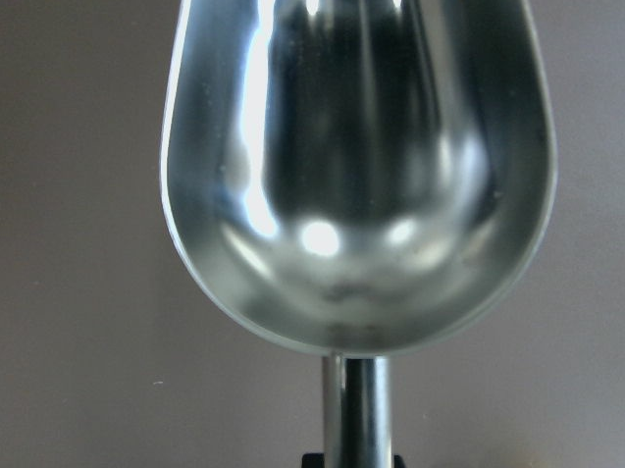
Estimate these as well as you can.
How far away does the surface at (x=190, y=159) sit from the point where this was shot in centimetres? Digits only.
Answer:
12.3
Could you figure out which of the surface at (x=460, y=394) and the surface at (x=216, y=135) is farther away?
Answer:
surface at (x=460, y=394)
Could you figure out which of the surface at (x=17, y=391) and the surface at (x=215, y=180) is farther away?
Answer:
surface at (x=17, y=391)
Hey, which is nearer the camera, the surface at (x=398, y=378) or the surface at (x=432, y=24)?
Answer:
surface at (x=432, y=24)
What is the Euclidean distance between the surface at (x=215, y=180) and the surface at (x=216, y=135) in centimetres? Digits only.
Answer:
1.2
